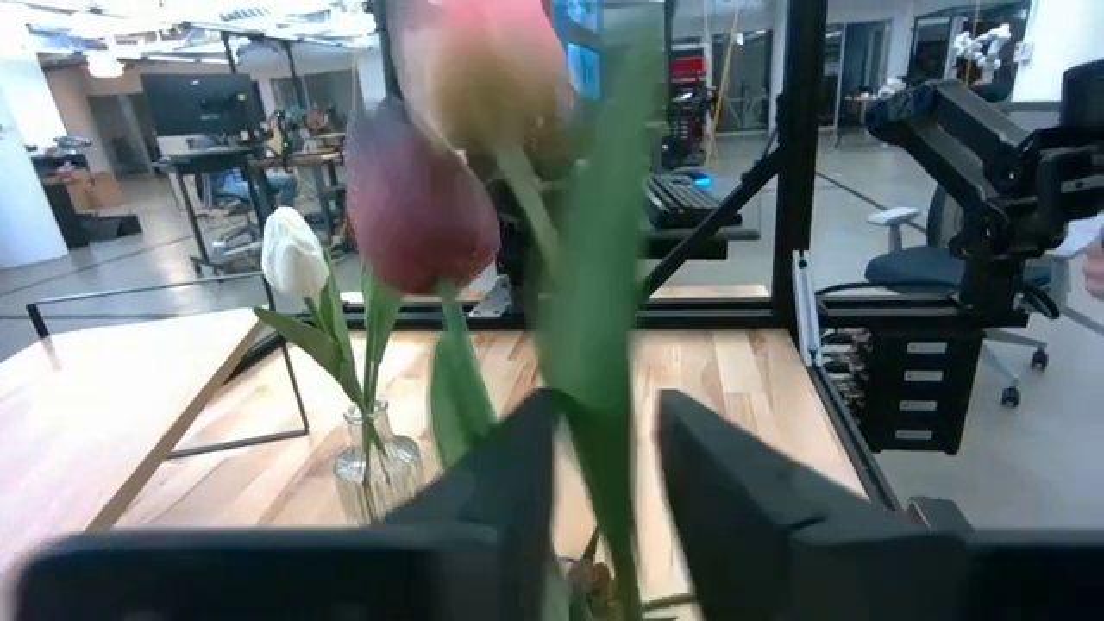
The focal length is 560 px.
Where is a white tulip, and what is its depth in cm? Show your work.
Position in the image: (294, 259)
Endpoints: (295, 211), (295, 297)
Apparent span = 297 − 211 = 86 px
Actual span ≈ 4.6 cm
Depth = focal length × actual span / apparent span = 560 × 4.6 / 86 = 30.0 cm
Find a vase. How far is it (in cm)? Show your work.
Position in the image: (376, 473)
Endpoints: (333, 469), (420, 454)
Apparent span = √((420 − 333)² + (469 − 454)²) = 88 px
Actual span ≈ 6.0 cm
Depth = focal length × actual span / apparent span = 560 × 6.0 / 88 = 38.2 cm
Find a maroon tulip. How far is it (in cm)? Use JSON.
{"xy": [423, 221], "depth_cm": 12.4}
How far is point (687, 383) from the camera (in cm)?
65.5
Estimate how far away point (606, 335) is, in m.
0.111
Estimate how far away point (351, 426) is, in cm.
38.7
